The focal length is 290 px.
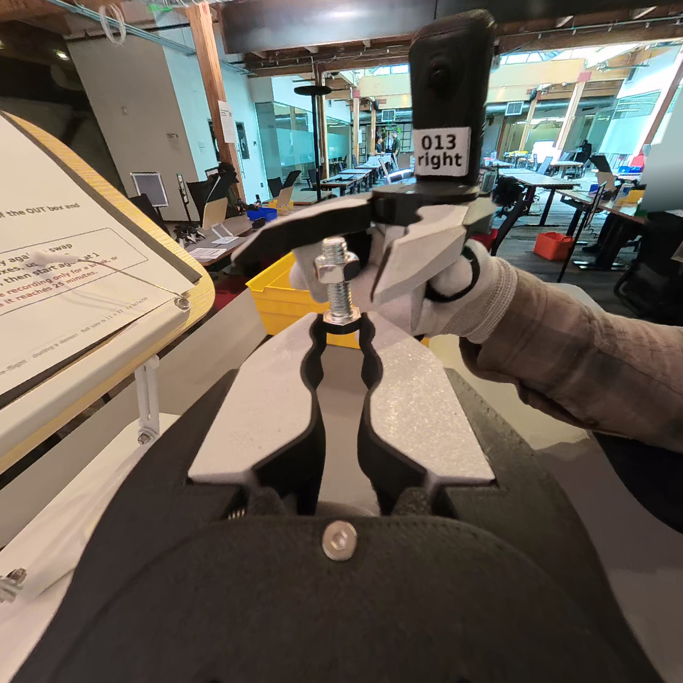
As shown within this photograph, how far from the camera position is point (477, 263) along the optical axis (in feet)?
0.568

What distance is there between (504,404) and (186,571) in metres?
0.401

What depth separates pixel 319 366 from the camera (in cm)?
10.5

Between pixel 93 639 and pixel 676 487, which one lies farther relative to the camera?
pixel 676 487

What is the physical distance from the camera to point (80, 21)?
4.515 metres

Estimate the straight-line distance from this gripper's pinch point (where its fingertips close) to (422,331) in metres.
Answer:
0.100

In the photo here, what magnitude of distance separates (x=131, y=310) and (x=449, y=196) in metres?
0.239

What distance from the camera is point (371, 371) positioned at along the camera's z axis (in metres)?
0.097

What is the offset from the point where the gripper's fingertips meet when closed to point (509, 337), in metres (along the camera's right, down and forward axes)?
(0.149, 0.007, 0.111)

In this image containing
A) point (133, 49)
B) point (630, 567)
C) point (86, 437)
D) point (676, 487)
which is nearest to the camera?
point (630, 567)

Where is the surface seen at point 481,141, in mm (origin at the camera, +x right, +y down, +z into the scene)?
(91, -130, 187)

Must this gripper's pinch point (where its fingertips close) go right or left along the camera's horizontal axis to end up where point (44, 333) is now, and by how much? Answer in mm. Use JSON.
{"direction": "left", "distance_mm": 184}

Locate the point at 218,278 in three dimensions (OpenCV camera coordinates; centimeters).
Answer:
(-156.9, -79.9, 364.8)

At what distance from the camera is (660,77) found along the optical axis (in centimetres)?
491.4

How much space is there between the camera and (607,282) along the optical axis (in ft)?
10.518

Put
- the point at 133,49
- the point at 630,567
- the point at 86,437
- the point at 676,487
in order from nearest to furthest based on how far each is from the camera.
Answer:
the point at 630,567 → the point at 676,487 → the point at 86,437 → the point at 133,49

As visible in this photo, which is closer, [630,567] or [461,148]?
[461,148]

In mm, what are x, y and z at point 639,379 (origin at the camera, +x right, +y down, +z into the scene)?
(262, 33, 252)

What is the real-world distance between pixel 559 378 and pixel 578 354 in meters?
0.026

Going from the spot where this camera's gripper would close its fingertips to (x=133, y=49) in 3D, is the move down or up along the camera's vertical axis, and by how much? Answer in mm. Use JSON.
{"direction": "up", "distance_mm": 4939}

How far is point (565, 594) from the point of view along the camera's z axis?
0.150 ft

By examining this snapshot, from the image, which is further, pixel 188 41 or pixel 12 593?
pixel 188 41

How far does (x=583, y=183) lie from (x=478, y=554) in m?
6.113

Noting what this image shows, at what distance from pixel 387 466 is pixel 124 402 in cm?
45.1

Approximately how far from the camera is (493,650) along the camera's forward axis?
38 mm

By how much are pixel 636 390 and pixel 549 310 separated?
0.352 feet

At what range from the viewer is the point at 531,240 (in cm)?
470.3
